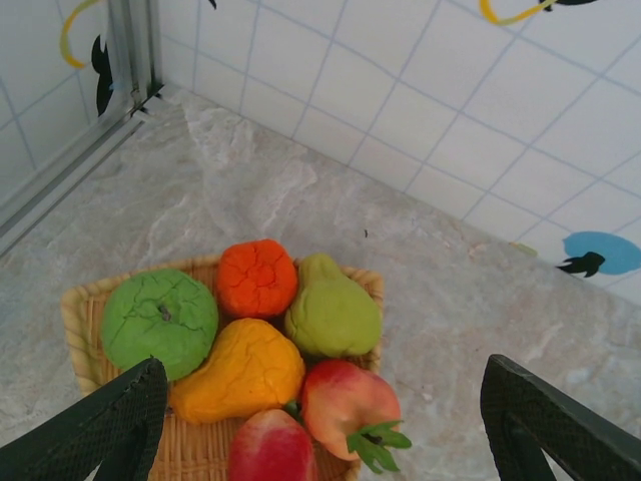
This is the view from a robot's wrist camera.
1. Putting the green apple at <161, 321> and the red apple at <346, 402> in a lunchbox without changing their sideways order in the image, on which side does the red apple at <346, 402> end up: left or right?
right
2. Which side of the green apple at <161, 321> would I tap, right or left as seen in the image, to move it closer to the green pear at <333, 314>?
left
